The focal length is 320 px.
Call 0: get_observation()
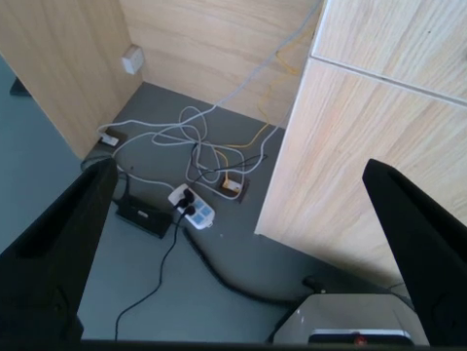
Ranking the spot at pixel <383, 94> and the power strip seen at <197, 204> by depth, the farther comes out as the power strip seen at <197, 204>.
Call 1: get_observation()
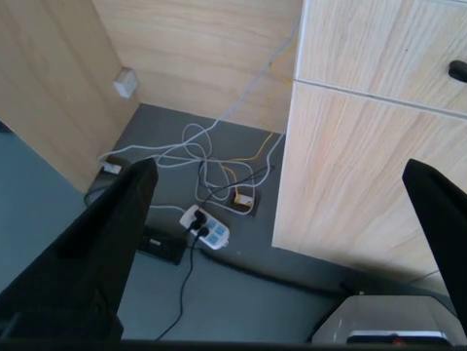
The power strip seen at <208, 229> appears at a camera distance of 1.06 m.
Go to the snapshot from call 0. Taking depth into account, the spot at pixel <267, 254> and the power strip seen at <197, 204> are 0.28 m apart.
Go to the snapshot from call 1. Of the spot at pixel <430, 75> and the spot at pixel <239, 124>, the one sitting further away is the spot at pixel <239, 124>.
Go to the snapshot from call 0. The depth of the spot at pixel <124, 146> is 1.18 m.
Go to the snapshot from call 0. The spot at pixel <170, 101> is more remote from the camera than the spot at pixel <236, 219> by 0.19 m.
